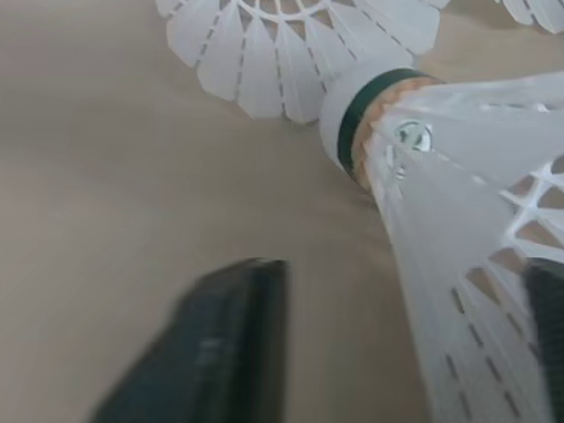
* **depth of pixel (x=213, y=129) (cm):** 15.6
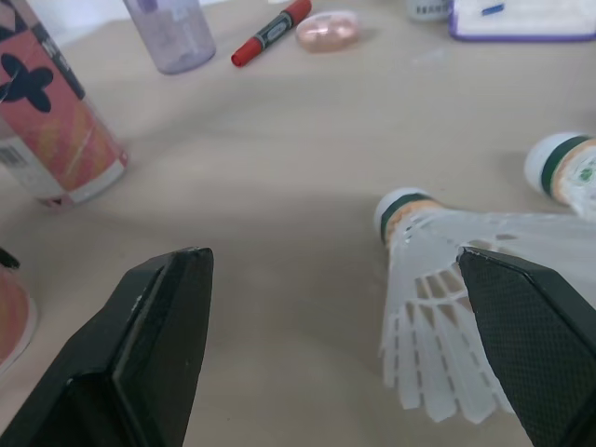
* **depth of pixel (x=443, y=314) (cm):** 12.3
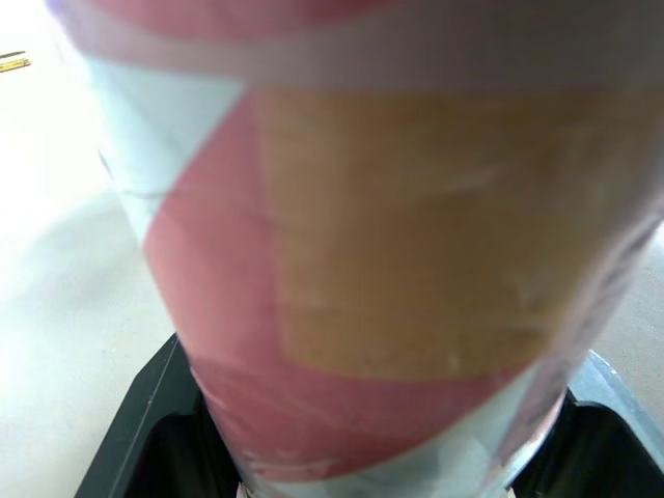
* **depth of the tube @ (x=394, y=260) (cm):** 5.0
